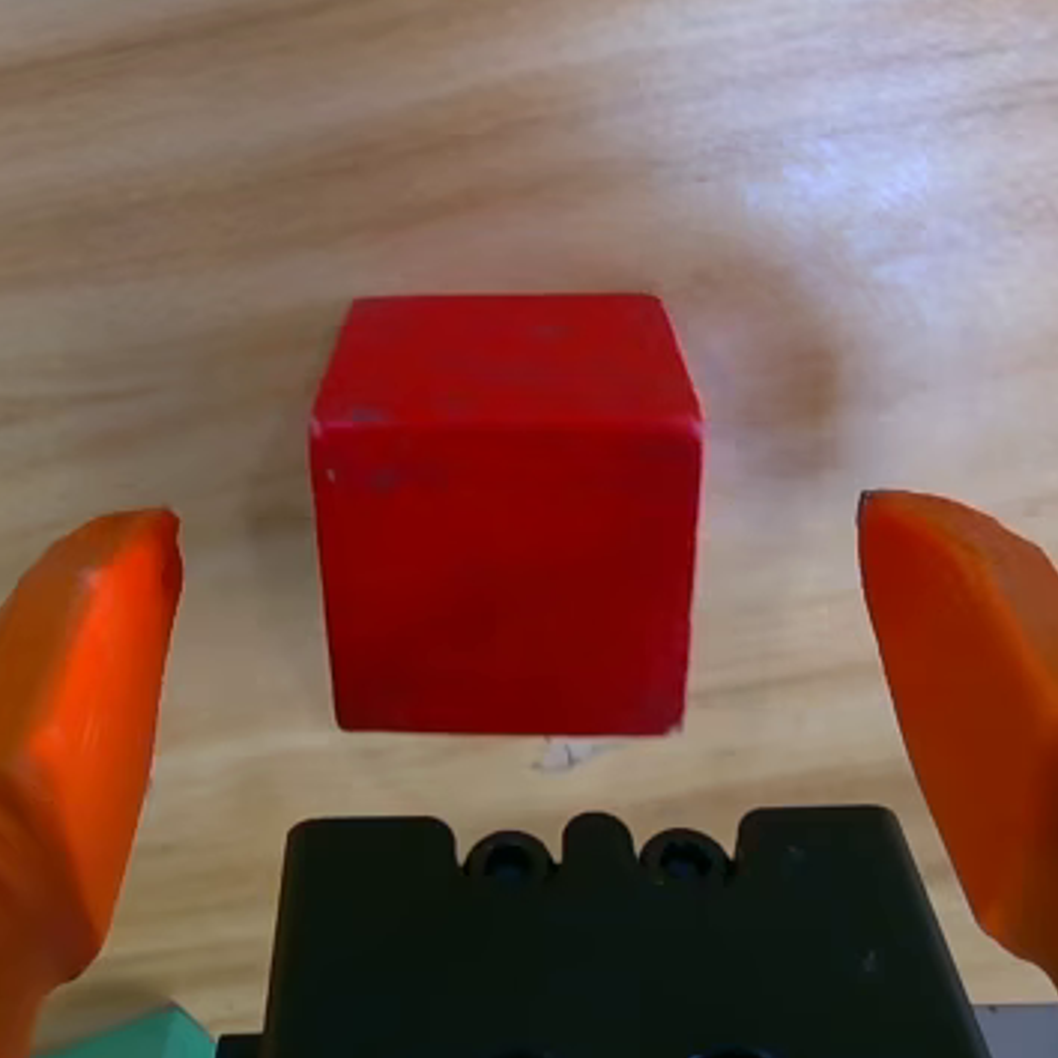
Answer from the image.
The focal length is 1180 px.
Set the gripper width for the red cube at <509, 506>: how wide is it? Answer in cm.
Just about 3.9 cm.

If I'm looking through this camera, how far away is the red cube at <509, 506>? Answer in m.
Somewhere near 0.121 m.

